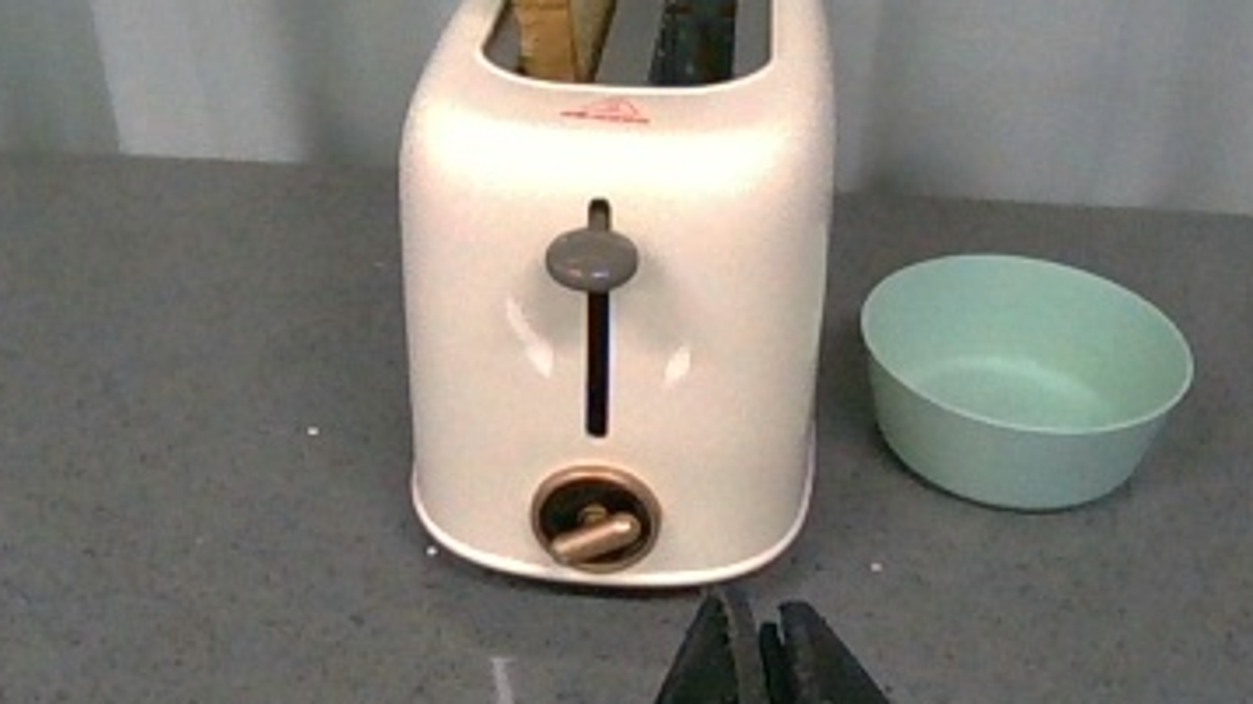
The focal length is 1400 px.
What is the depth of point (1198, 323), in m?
0.622
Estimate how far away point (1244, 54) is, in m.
0.656
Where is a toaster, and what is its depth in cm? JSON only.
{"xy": [617, 229], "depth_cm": 36.5}
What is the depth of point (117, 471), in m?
0.505
